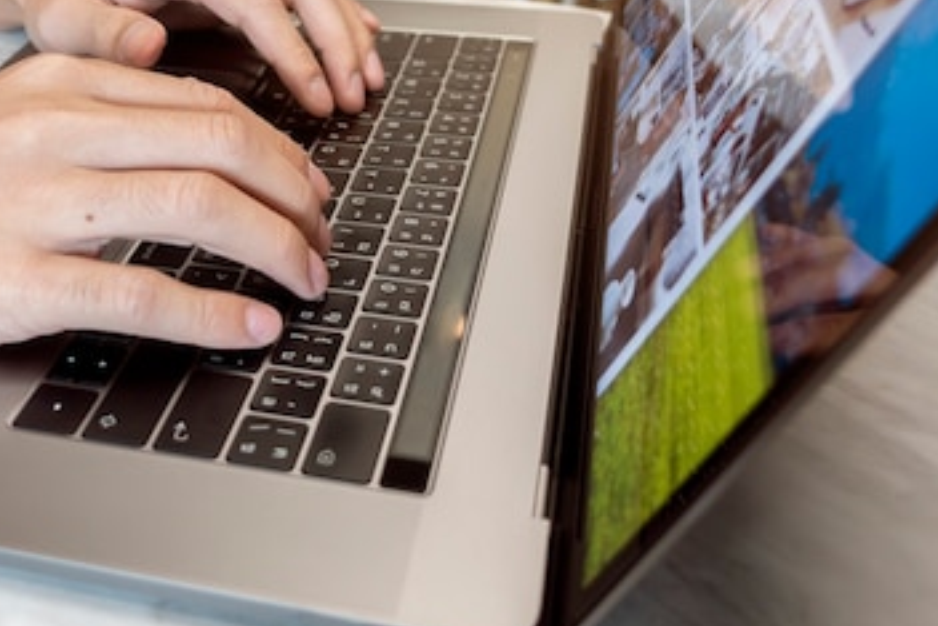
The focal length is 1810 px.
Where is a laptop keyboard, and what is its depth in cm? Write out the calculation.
Location: (366, 310)
Edge pixels: (185, 454), (526, 43)
Size in the image = sqrt((526 - 185)^2 + (454 - 43)^2) = 534 px
Actual size: about 23.0 cm
Distance = focal length * actual size / size in the image = 1810 * 23.0 / 534 = 78.0 cm
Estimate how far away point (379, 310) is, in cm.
79.5
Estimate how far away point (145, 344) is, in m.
0.767
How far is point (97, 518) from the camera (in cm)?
69.0
